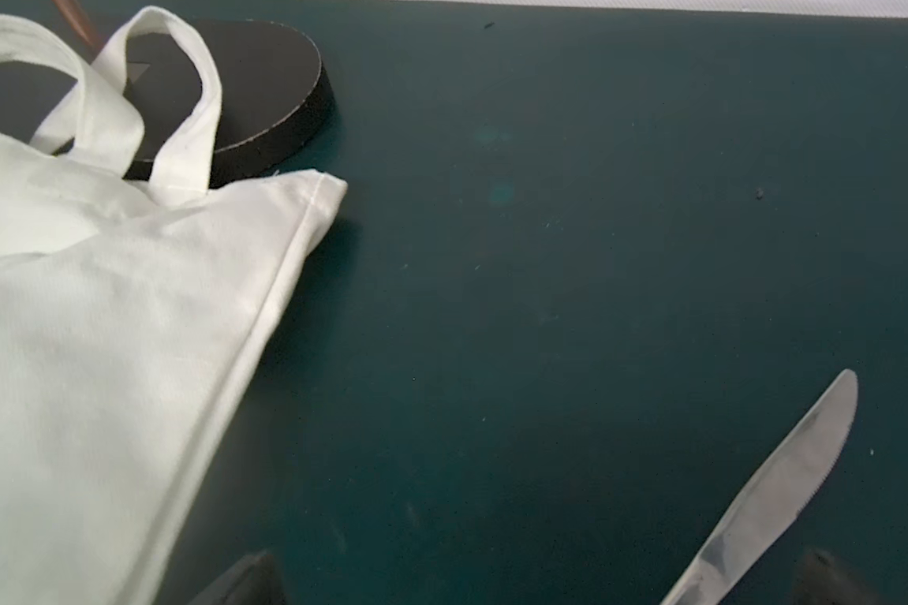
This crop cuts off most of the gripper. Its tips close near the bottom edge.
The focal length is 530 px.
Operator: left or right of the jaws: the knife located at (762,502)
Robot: The answer is right.
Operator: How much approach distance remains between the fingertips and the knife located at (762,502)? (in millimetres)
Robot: Around 71 millimetres to go.
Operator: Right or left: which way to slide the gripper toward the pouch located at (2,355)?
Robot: Pretty sure it's left.
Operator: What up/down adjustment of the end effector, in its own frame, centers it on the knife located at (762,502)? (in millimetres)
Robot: You'd move 53 millimetres down.
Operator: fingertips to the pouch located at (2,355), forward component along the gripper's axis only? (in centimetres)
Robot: It's 7.4 centimetres.
